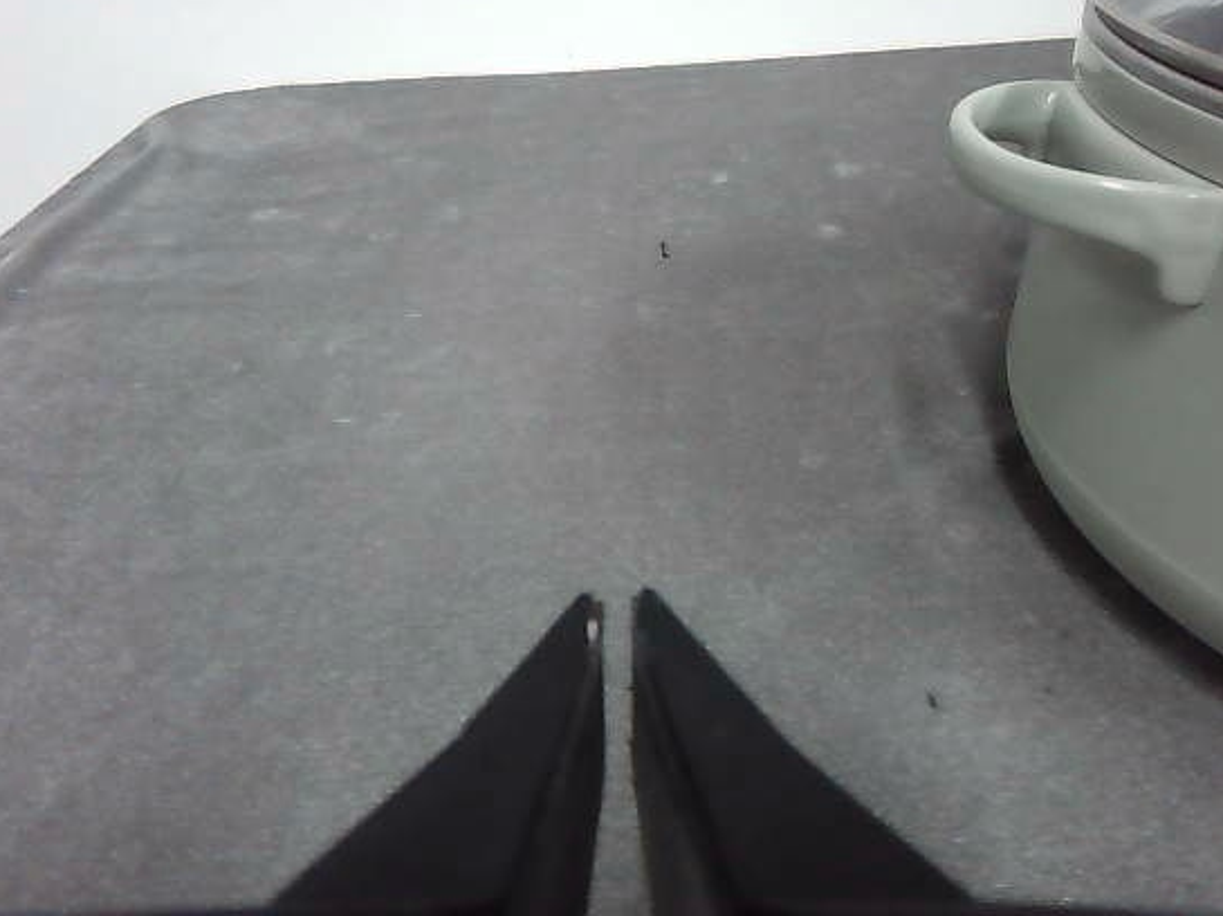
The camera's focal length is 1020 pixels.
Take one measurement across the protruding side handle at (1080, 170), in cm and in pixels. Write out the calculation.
Physical size ≈ 7.0 cm
Opposite edges: (960, 102), (1222, 250)
Apparent size = sqrt((1222 - 960)^2 + (250 - 102)^2) = 301 px
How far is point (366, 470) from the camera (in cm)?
35.0
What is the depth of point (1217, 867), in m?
0.214
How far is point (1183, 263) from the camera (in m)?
0.205
